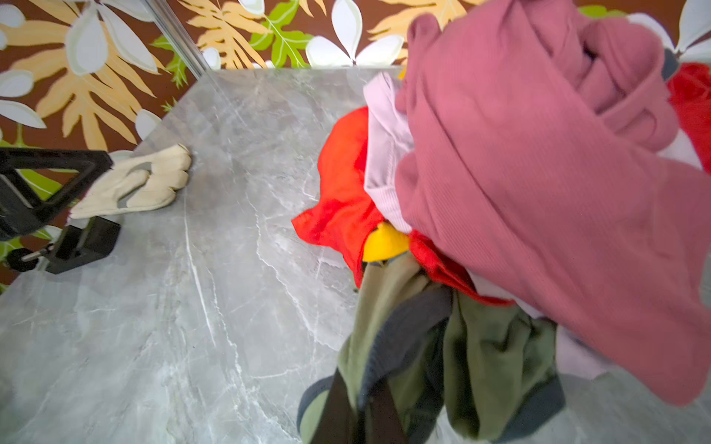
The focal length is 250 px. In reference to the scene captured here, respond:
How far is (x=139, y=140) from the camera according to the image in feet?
2.067

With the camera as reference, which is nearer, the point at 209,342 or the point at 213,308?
the point at 209,342

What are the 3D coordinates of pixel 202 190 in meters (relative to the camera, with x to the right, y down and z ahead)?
(-0.270, -0.050, 0.439)

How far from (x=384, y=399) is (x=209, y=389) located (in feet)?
0.961

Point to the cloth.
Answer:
(488, 346)

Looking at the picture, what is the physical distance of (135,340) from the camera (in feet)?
1.067

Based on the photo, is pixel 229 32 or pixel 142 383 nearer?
pixel 142 383

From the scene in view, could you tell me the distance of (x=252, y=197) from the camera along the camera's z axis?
1.311ft

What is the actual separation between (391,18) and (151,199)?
0.521 metres

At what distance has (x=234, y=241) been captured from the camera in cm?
36.5

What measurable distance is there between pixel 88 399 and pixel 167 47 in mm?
732

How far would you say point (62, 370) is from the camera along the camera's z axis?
0.330 meters

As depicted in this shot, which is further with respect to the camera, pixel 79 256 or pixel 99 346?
pixel 79 256

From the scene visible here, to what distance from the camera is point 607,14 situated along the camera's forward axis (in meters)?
0.343

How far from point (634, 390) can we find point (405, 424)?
8.99 inches

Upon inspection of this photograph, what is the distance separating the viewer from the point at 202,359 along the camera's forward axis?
0.290 metres

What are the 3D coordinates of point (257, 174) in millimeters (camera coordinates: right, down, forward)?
(-166, -73, 423)

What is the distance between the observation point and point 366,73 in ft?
1.598
